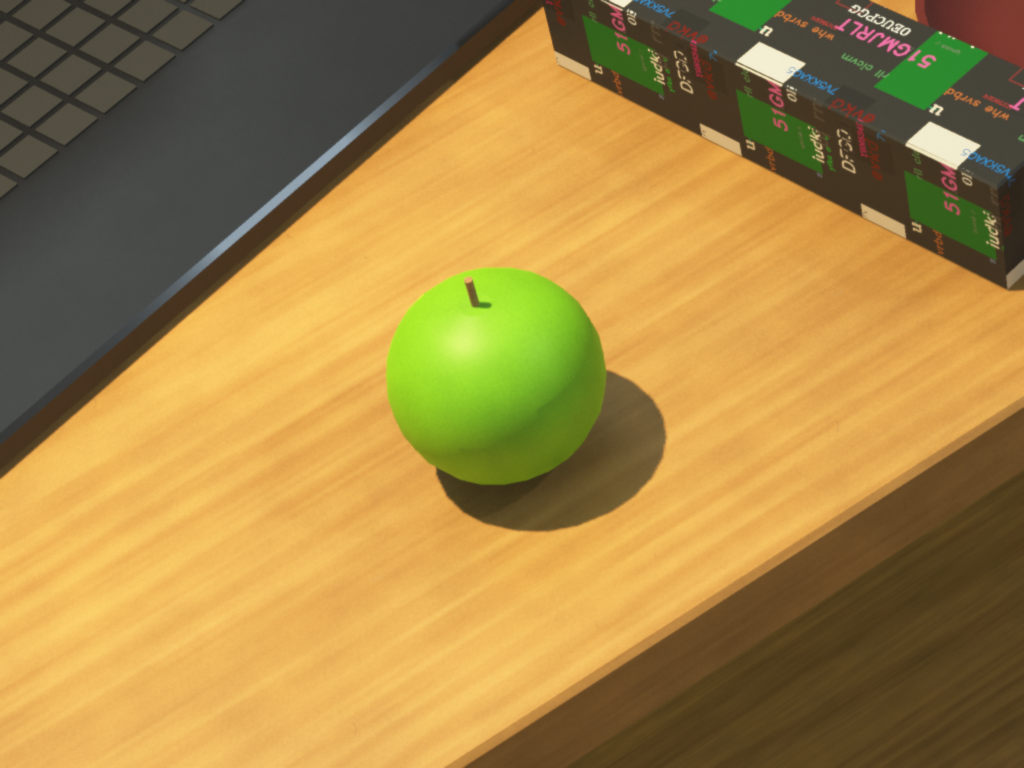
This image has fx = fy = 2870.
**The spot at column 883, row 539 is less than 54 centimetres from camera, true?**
Nope

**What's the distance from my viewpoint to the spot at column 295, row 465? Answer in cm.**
About 87.7 centimetres

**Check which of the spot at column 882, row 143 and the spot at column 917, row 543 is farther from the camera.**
The spot at column 917, row 543

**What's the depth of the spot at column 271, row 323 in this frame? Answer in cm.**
About 92.3 centimetres

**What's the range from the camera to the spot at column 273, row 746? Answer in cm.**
About 80.4 centimetres

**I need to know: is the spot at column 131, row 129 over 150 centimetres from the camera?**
Nope

